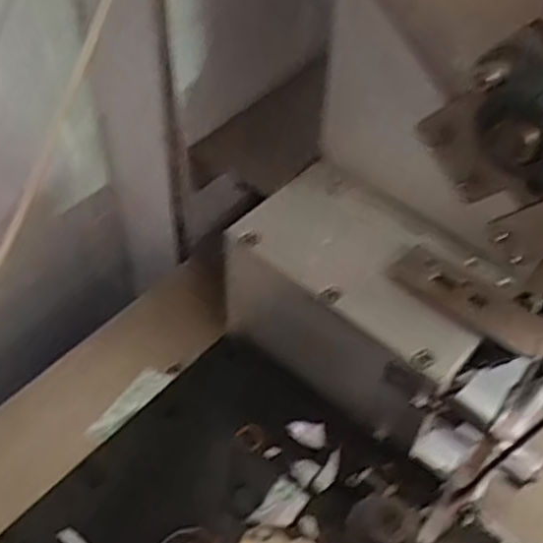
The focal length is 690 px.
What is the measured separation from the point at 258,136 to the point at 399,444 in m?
0.286

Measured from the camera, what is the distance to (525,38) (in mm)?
402

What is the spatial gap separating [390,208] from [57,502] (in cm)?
34.1

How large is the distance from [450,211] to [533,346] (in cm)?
11.9

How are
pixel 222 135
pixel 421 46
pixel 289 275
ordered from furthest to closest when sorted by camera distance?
pixel 222 135, pixel 289 275, pixel 421 46

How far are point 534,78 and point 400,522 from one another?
10.63 inches

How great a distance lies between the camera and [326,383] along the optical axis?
55.2 centimetres

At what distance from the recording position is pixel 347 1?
1.548 ft

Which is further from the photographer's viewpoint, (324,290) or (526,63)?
(324,290)

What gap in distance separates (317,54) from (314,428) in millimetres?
296

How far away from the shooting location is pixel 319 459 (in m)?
0.539

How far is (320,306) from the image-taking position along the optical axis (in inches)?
19.60

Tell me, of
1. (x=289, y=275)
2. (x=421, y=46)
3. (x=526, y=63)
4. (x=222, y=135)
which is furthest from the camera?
(x=222, y=135)

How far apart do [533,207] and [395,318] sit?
0.386ft

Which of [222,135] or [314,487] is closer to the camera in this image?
[314,487]

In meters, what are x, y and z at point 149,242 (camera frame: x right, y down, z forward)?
(-0.132, -0.031, 0.750)

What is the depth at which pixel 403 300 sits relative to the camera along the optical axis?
19.50 inches

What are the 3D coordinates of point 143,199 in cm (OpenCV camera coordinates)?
(-13.1, -7.4, 71.0)

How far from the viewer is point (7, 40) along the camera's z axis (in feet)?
1.766

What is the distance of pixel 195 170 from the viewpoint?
640 mm

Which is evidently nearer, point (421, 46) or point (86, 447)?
point (421, 46)

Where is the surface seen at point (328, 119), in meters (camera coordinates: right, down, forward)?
(0.045, -0.120, 0.548)

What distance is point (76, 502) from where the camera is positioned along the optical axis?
0.517 m
